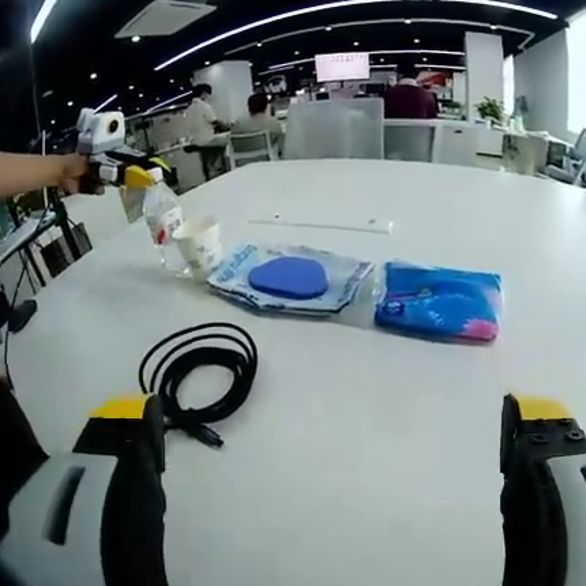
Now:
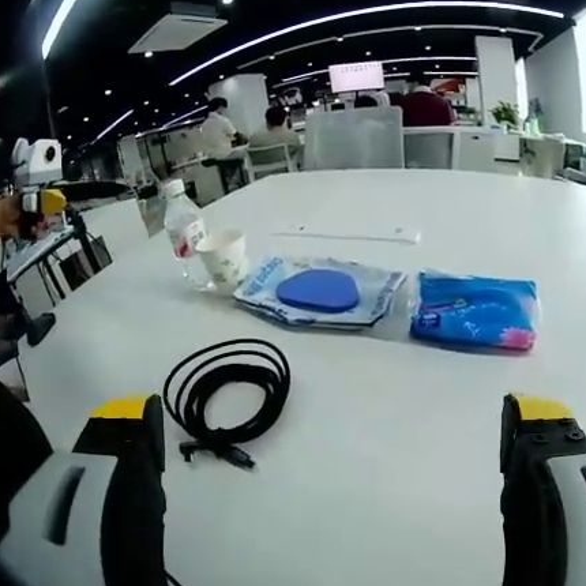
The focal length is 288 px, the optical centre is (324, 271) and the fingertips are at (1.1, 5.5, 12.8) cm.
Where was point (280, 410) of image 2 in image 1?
[247, 391]
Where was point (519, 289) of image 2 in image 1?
[484, 281]
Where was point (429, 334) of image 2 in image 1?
[393, 322]
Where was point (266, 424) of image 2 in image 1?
[234, 405]
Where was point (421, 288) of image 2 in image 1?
[387, 277]
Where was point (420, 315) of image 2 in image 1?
[384, 303]
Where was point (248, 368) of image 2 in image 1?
[218, 351]
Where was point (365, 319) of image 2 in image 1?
[332, 306]
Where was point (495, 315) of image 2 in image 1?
[459, 306]
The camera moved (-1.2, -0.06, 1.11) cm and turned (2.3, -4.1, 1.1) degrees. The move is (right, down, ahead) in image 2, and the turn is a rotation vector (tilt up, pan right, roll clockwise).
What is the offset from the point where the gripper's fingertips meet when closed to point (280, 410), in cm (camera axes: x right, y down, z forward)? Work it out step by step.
Same point in image 1: (247, 391)
Lens distortion: too large to triangulate
Depth ≈ 22.9 cm
Right of the camera ≈ -3.9 cm
Down from the camera ≈ 12.2 cm
From the fingertips = (right, down, depth) - fingertips = (-3.9, 12.2, 22.9) - (1.1, 5.5, 12.8) = (-5.0, 6.7, 10.1) cm
Between the fingers? no
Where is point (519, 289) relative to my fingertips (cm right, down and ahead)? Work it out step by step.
Same point in image 1: (484, 281)
Lens distortion: too large to triangulate
Depth ≈ 24.9 cm
Right of the camera ≈ 20.3 cm
Down from the camera ≈ 1.9 cm
From the fingertips = (right, down, depth) - fingertips = (20.3, 1.9, 24.9) - (1.1, 5.5, 12.8) = (19.2, -3.6, 12.1) cm
Between the fingers? no
